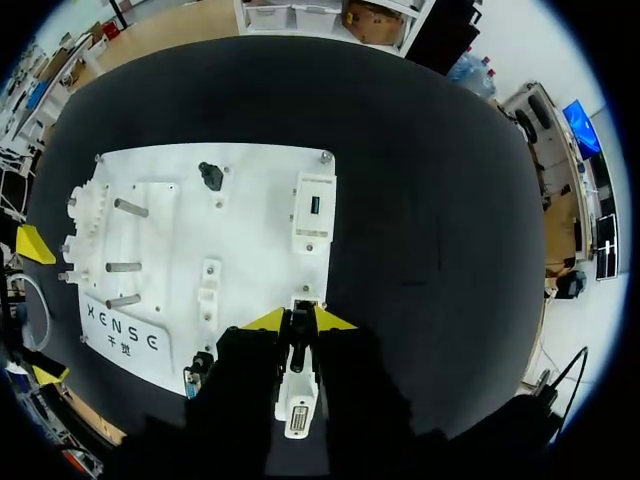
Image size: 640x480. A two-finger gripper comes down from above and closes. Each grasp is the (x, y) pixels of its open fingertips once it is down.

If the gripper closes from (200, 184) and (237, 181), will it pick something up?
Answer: Yes

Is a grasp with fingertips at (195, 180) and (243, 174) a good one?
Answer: Yes

